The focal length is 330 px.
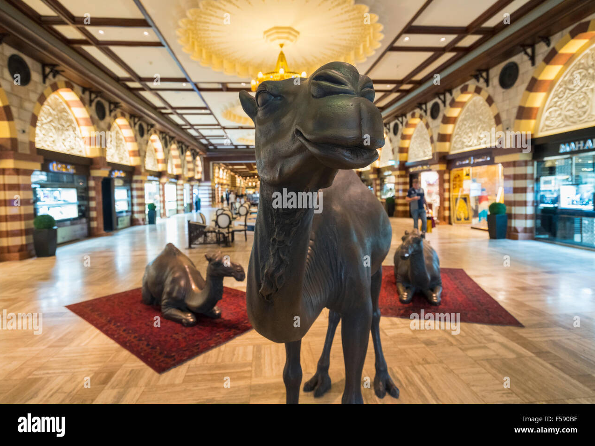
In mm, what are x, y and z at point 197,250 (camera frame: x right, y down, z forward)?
(-3118, 862, 10446)

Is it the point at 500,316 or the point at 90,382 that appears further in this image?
the point at 500,316

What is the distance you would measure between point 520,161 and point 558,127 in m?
1.39

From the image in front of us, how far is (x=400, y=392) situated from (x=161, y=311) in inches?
135

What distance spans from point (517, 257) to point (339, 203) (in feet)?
27.9

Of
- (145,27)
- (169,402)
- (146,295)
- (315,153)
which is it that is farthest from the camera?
(145,27)

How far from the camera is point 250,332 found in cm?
417

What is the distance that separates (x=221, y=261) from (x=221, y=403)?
68.3 inches

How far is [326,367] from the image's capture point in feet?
9.37

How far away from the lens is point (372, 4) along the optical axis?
8.15m

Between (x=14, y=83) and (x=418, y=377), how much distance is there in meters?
12.1

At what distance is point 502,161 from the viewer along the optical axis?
11.9 m

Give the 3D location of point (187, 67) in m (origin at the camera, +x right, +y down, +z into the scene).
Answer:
(-4.09, -5.76, 12.37)

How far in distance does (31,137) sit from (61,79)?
2.79m

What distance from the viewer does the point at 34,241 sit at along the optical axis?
953 centimetres

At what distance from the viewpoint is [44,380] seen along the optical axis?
10.1 ft

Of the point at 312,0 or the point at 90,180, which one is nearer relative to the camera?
the point at 312,0

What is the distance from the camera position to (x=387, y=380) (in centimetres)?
282

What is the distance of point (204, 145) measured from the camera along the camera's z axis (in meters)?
31.8

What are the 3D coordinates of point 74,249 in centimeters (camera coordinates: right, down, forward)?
(-733, 86, 1095)

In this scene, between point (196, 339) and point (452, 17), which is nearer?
point (196, 339)

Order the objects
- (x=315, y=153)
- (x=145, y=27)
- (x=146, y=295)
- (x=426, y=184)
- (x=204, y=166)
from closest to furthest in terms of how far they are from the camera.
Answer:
(x=315, y=153) < (x=146, y=295) < (x=145, y=27) < (x=426, y=184) < (x=204, y=166)

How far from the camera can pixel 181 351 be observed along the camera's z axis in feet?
11.8
